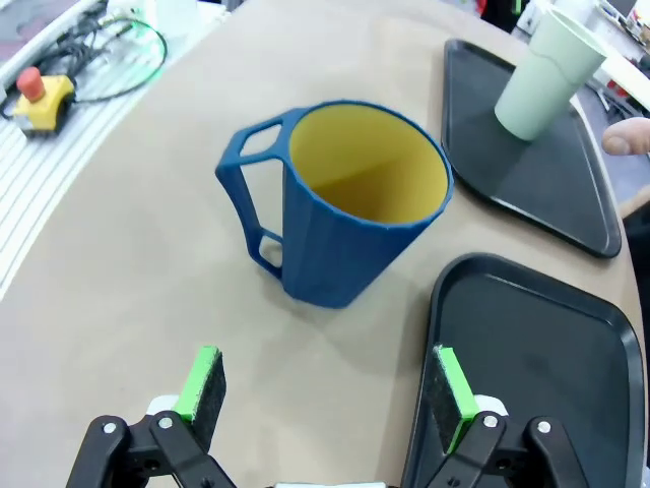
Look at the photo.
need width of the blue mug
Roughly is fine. 9cm
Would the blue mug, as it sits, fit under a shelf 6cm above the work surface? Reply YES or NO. NO
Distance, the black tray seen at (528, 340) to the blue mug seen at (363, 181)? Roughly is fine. 19cm
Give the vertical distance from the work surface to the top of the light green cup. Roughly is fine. 16cm
